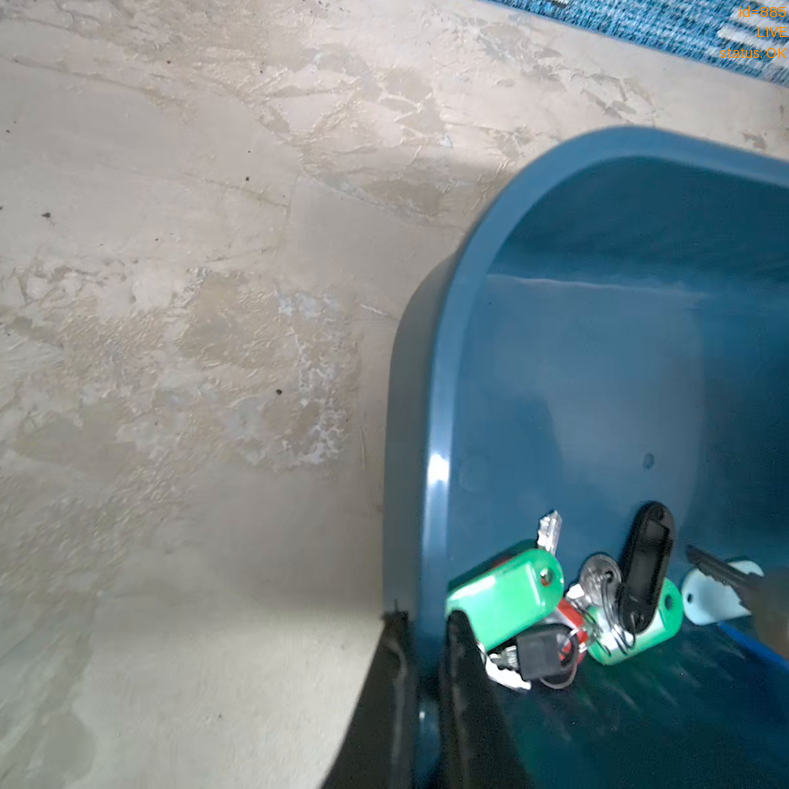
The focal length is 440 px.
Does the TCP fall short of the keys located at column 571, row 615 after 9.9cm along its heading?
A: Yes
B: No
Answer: B
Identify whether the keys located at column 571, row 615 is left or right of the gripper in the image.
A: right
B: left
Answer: A
